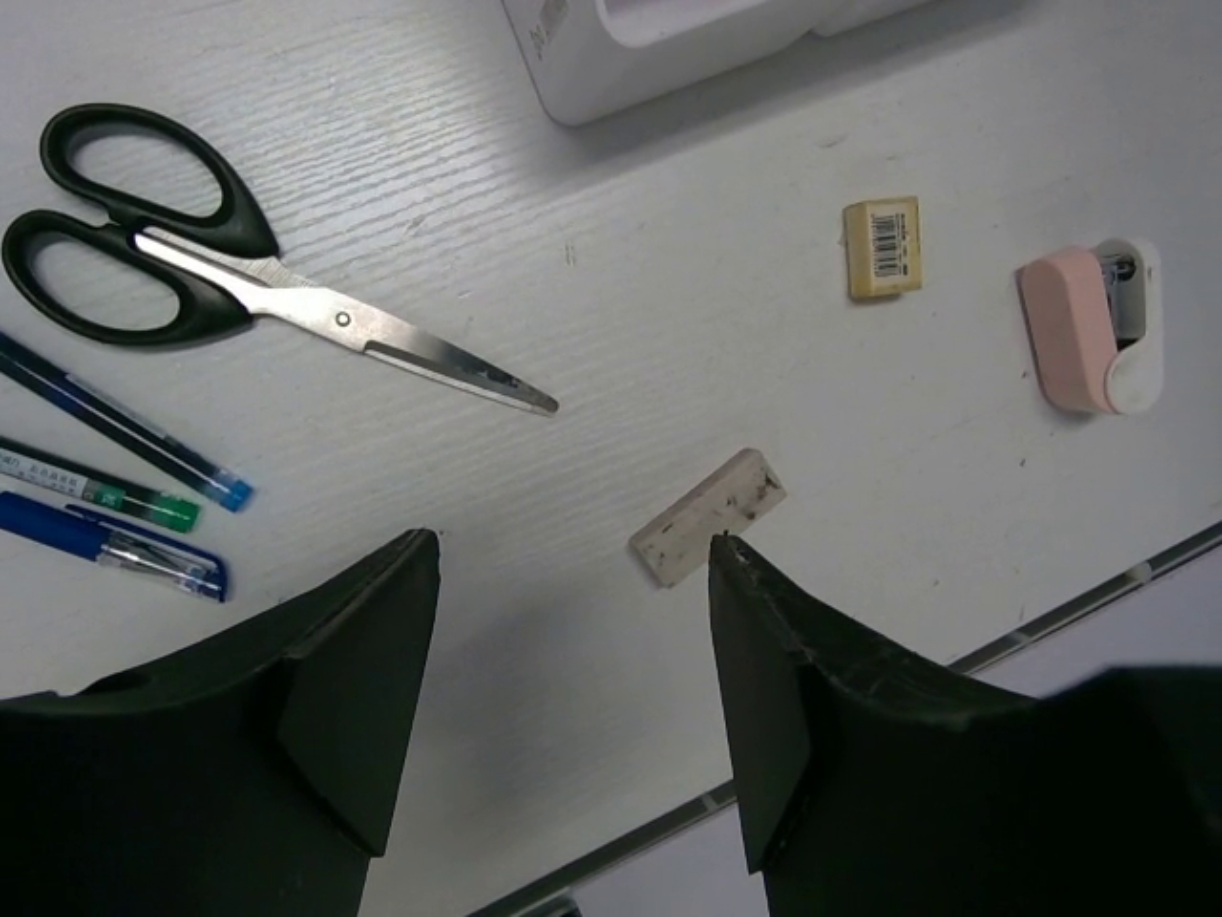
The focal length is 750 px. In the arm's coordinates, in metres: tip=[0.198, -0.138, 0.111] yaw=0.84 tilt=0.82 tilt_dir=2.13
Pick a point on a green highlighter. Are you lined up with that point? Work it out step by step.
Green highlighter: pixel (52, 472)
Spot straight below the gripper: (494, 484)
Offset right in the image ≈ -0.126 m
Offset up in the image ≈ 0.008 m
Image right, in the arm's axes = (cos(yaw), sin(yaw)) = (cos(0.84), sin(0.84)) = (0.667, 0.745)
Image up, in the arm's axes = (-sin(yaw), cos(yaw)) = (-0.745, 0.667)
Move = offset right * image right + offset up * image up = -0.126 * (0.667, 0.745) + 0.008 * (-0.745, 0.667) = (-0.090, -0.089) m
Goal = tip + move = (0.198, -0.138) + (-0.090, -0.089) = (0.108, -0.227) m
Distance to move = sqrt((-0.090)^2 + (-0.089)^2) = 0.127 m
Lined up (within 0.02 m)? 0.127 >= 0.02, so no
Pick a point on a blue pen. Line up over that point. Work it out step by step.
Blue pen: pixel (111, 543)
Spot straight below the gripper: (494, 484)
Offset right in the image ≈ -0.113 m
Offset up in the image ≈ -0.013 m
Image right, in the arm's axes = (cos(yaw), sin(yaw)) = (cos(0.84), sin(0.84)) = (0.667, 0.745)
Image up, in the arm's axes = (-sin(yaw), cos(yaw)) = (-0.745, 0.667)
Move = offset right * image right + offset up * image up = -0.113 * (0.667, 0.745) + (-0.013) * (-0.745, 0.667) = (-0.066, -0.093) m
Goal = tip + move = (0.198, -0.138) + (-0.066, -0.093) = (0.132, -0.231) m
Distance to move = sqrt((-0.066)^2 + (-0.093)^2) = 0.114 m
Lined up already (within 0.02 m)? 0.114 >= 0.02, so no
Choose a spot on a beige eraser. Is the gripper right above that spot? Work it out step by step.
Beige eraser: pixel (881, 228)
Spot straight below the gripper: (494, 484)
Offset right in the image ≈ 0.131 m
Offset up in the image ≈ 0.086 m
Image right, in the arm's axes = (cos(yaw), sin(yaw)) = (cos(0.84), sin(0.84)) = (0.667, 0.745)
Image up, in the arm's axes = (-sin(yaw), cos(yaw)) = (-0.745, 0.667)
Move = offset right * image right + offset up * image up = 0.131 * (0.667, 0.745) + 0.086 * (-0.745, 0.667) = (0.023, 0.155) m
Goal = tip + move = (0.198, -0.138) + (0.023, 0.155) = (0.221, 0.017) m
Distance to move = sqrt(0.023^2 + 0.155^2) = 0.157 m
Lined up (within 0.02 m)? 0.157 >= 0.02, so no
